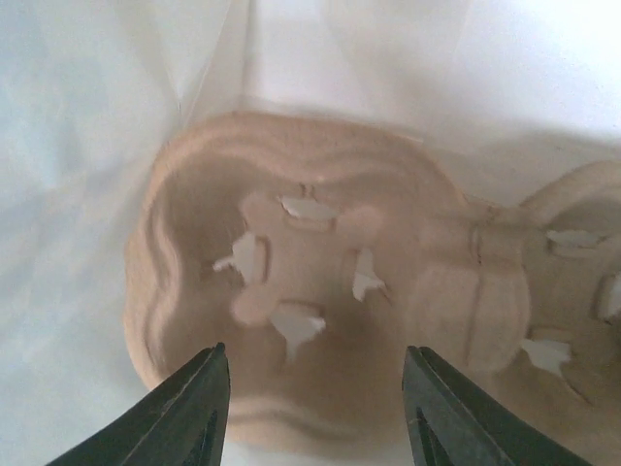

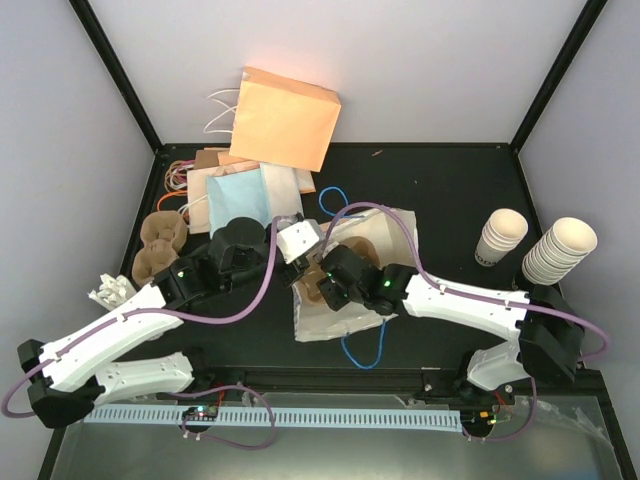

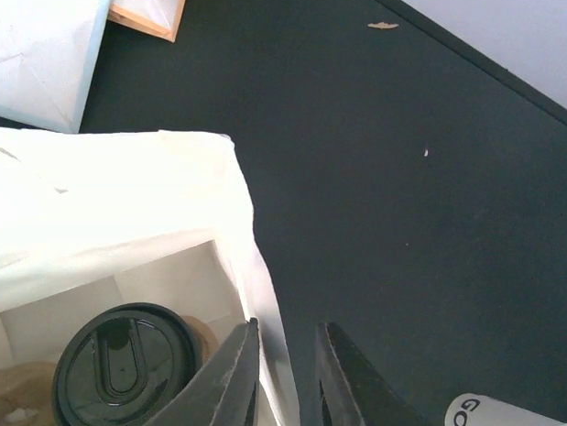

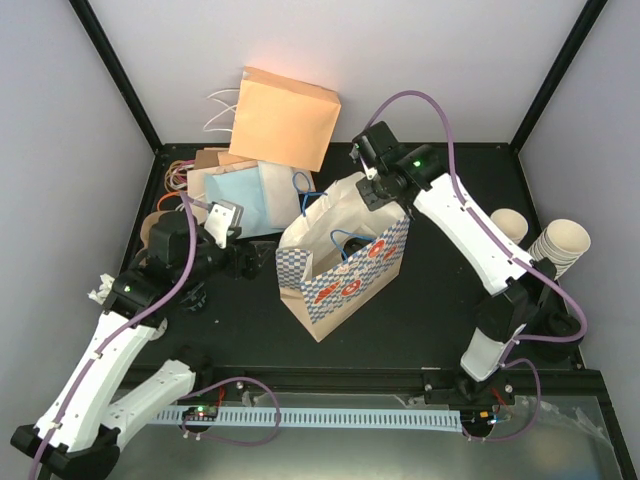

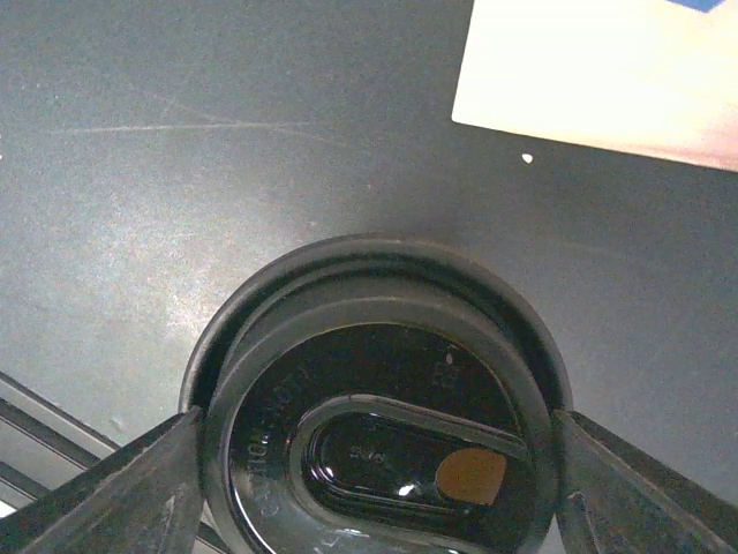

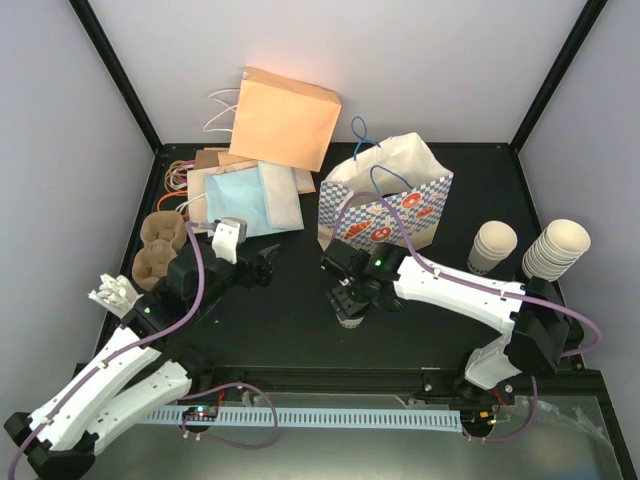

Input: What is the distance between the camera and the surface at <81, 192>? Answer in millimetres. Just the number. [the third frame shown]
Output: 170
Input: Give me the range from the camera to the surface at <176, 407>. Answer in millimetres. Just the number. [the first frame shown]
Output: 64
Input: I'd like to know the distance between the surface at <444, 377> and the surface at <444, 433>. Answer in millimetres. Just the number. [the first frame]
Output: 10
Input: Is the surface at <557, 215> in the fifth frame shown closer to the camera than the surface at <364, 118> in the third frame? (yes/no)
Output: Yes.
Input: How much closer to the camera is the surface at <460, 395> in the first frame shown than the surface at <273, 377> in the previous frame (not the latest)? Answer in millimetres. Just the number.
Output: 20
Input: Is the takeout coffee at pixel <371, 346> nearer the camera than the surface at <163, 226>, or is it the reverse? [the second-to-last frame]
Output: takeout coffee at pixel <371, 346>
